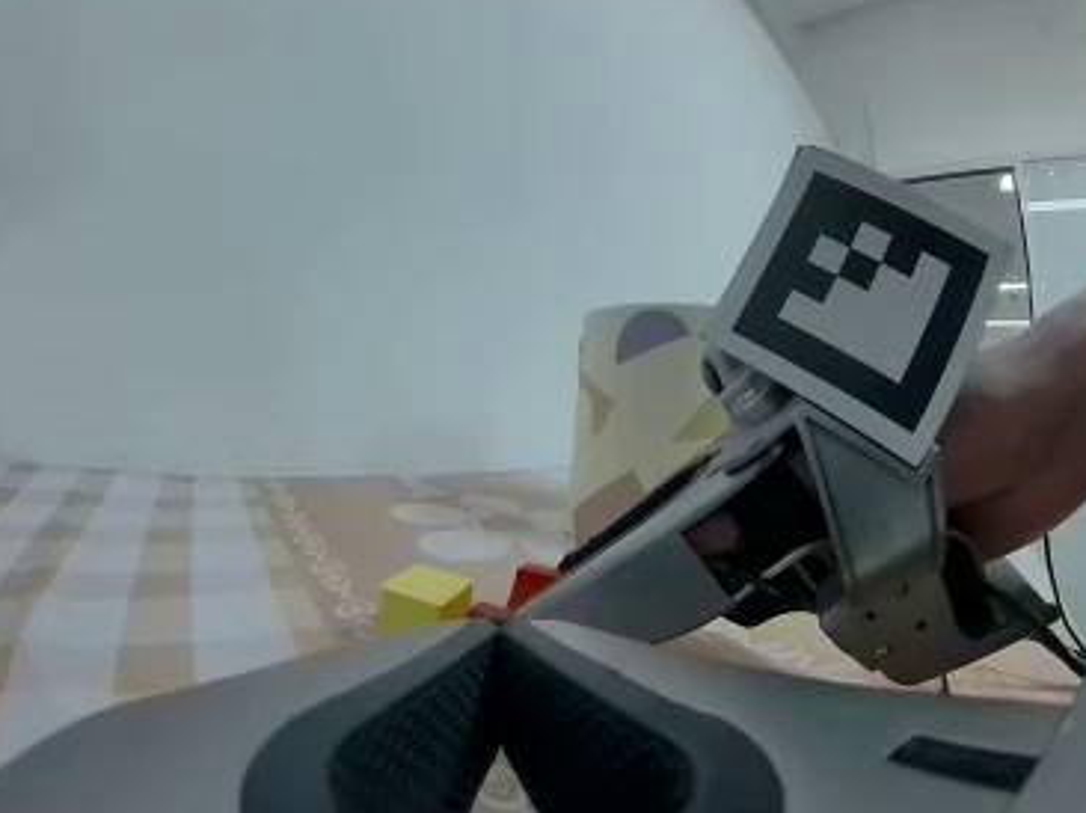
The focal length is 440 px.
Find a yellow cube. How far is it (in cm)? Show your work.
Location: (425, 594)
Edges: (379, 605), (469, 585)
Apparent size = √((469 - 379)² + (605 - 585)²) = 92 px
Physical size ≈ 3.8 cm
Distance = focal length · physical size / apparent size = 440 · 3.8 / 92 = 18.2 cm
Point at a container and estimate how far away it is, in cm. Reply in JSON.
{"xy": [633, 405], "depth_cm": 31.2}
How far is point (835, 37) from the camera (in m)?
1.97
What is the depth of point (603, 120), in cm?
76.6
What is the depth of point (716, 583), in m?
0.12
